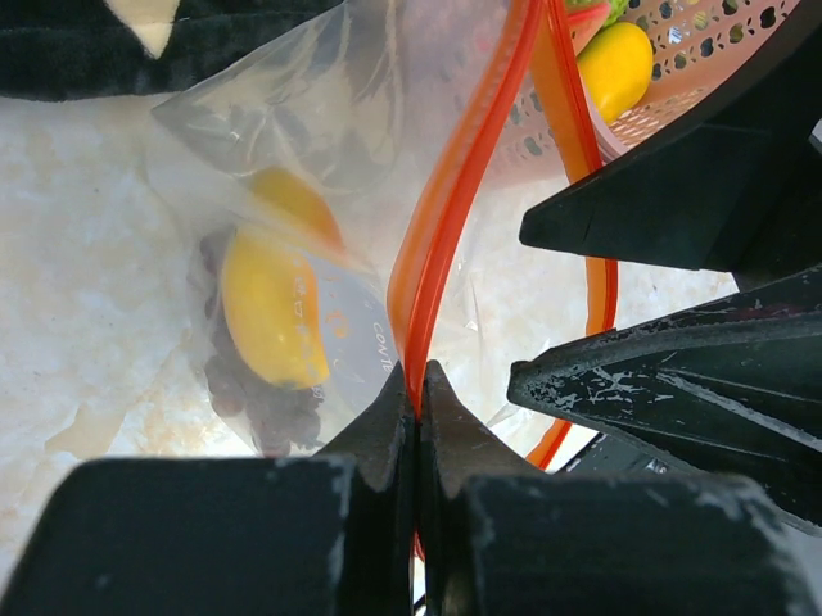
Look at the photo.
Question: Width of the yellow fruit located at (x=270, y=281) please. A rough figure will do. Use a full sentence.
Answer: In reality, the yellow fruit located at (x=270, y=281) is 6 centimeters wide.

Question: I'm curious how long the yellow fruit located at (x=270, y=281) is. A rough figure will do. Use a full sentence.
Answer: Judging from the image, the yellow fruit located at (x=270, y=281) is about 10 centimeters long.

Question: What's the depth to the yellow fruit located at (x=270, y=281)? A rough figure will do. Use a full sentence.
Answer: The yellow fruit located at (x=270, y=281) appears at a camera distance of 33 centimeters.

